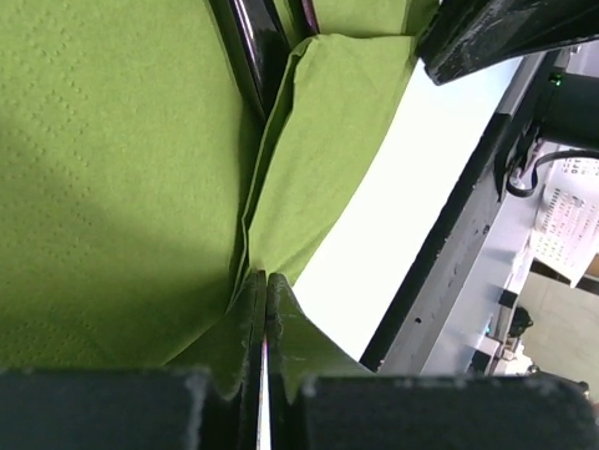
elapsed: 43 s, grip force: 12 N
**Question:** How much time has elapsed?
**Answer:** The elapsed time is 43 seconds.

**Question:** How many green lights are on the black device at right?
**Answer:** Just one visible

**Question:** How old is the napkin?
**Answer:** I can't tell the napkin's age from the photo.

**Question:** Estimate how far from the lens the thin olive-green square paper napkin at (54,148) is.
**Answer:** Approximately 0.080 m

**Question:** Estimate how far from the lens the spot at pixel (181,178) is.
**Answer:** Approximately 0.109 m

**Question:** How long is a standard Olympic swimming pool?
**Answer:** A standard Olympic swimming pool is 50 meters long.

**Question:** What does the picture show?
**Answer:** A close-up from a gripper shows a folded green napkin with shiny dark utensils on it, resting on a white surface with a cluttered room at the right.

